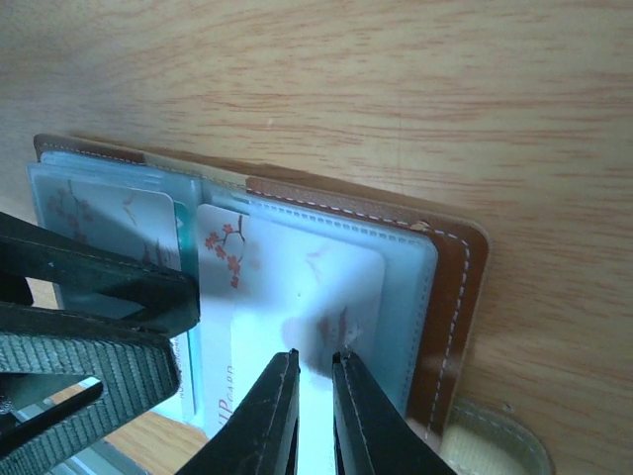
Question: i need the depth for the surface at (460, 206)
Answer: 7.6cm

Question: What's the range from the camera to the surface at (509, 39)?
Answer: 6.4cm

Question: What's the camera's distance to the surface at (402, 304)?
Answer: 8.3cm

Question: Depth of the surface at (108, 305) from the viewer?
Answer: 12.5cm

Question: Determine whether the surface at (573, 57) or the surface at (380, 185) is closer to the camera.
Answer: The surface at (573, 57)

